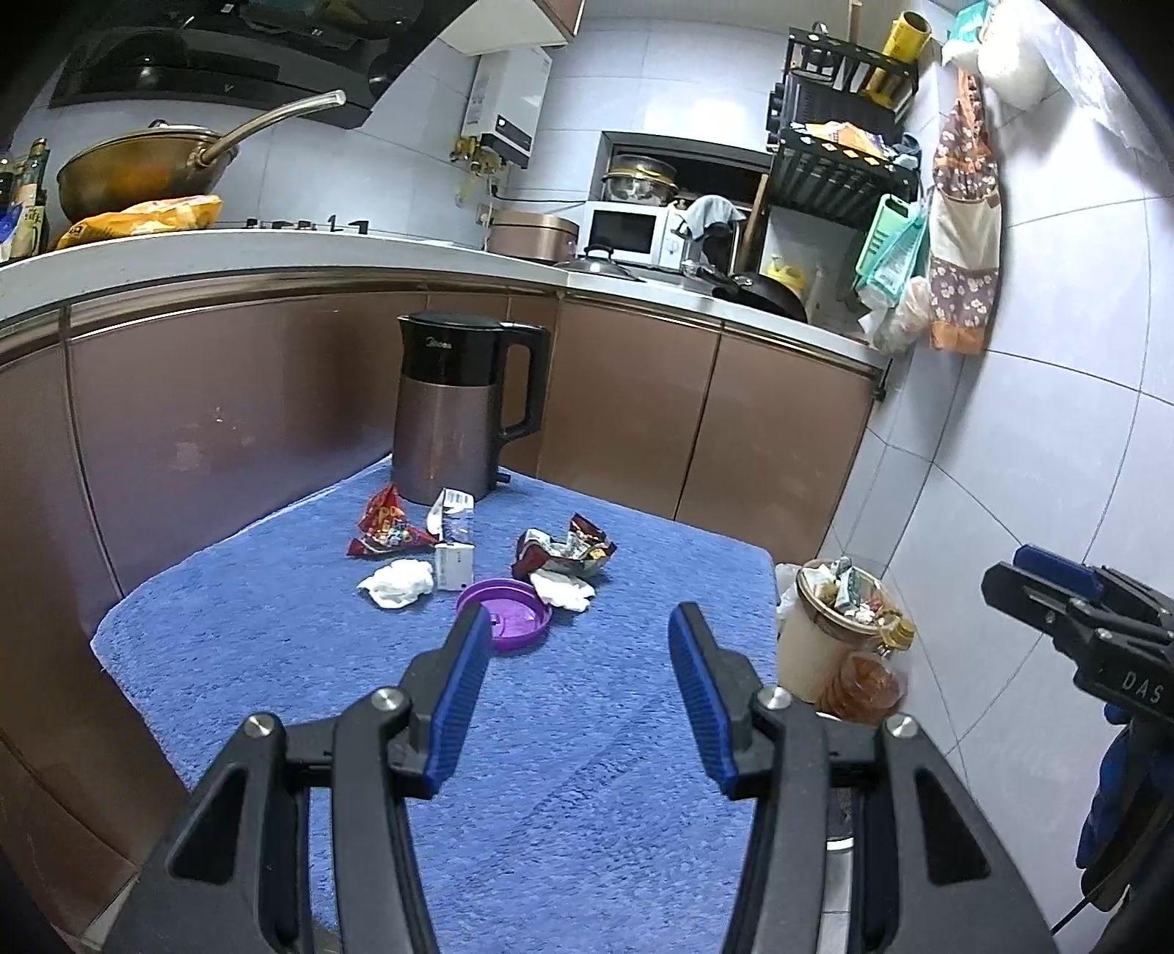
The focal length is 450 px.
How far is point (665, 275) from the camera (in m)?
1.521
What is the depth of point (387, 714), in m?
0.071
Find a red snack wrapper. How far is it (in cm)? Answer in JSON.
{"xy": [385, 531], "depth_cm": 45.4}
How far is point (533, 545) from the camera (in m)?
0.477
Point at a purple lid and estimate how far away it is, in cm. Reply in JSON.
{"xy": [519, 617], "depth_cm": 41.2}
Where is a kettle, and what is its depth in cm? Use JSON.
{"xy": [450, 439], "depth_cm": 54.9}
